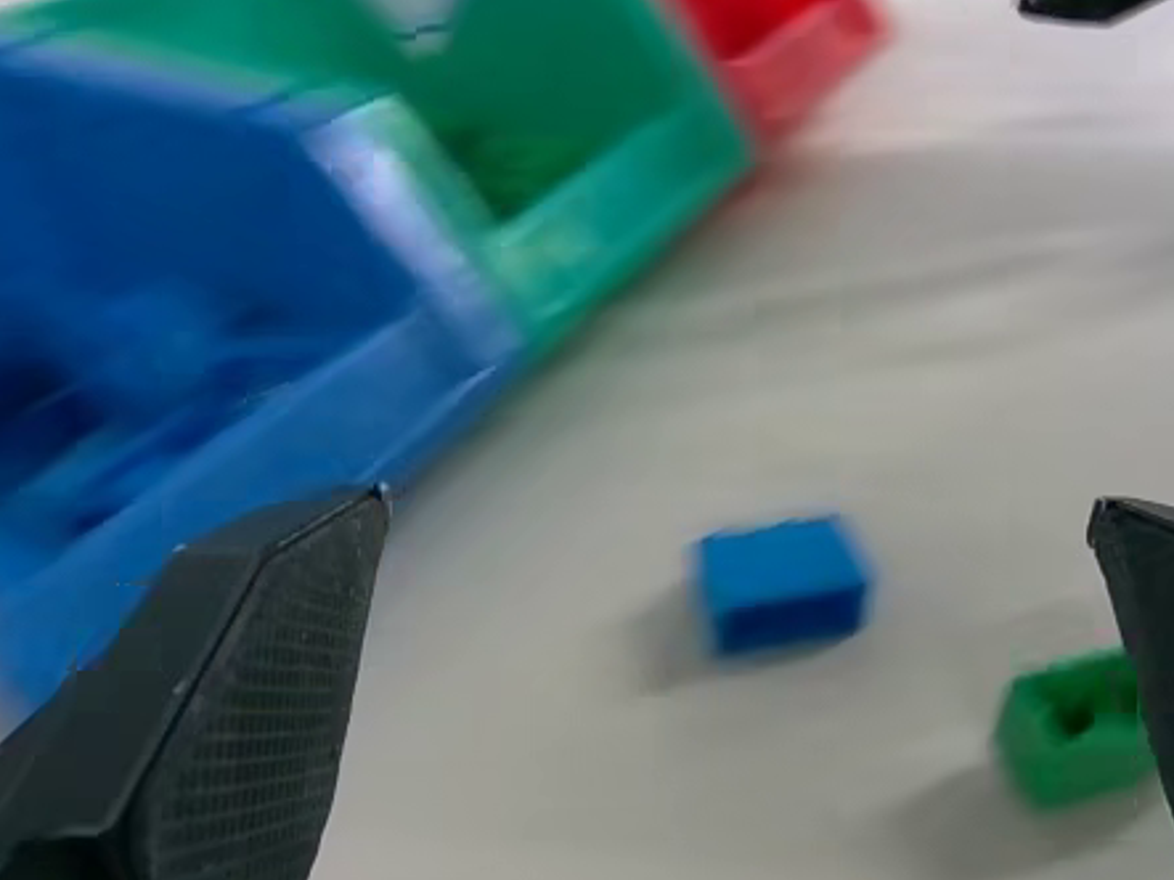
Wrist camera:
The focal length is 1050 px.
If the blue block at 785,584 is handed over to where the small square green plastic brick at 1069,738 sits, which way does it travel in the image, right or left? right
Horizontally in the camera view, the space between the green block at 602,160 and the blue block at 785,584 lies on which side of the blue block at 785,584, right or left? left
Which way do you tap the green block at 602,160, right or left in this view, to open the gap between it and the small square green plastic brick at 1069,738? left
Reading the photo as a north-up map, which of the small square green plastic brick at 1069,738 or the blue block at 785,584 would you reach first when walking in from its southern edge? the small square green plastic brick
